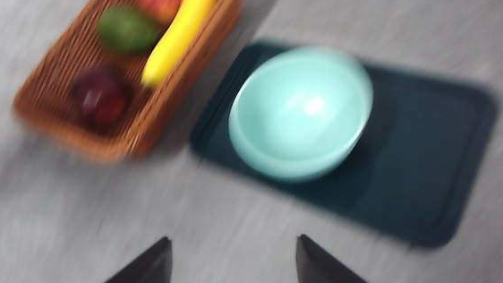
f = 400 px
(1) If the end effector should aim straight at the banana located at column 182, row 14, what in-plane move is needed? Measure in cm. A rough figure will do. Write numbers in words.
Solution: six centimetres to the left, five centimetres up
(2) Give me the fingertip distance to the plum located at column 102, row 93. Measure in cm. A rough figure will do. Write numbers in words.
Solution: thirty-six centimetres
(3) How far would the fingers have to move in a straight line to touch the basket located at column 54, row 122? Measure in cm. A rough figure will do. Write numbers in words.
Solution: thirty-nine centimetres
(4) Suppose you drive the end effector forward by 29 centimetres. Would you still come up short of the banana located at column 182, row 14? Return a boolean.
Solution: true
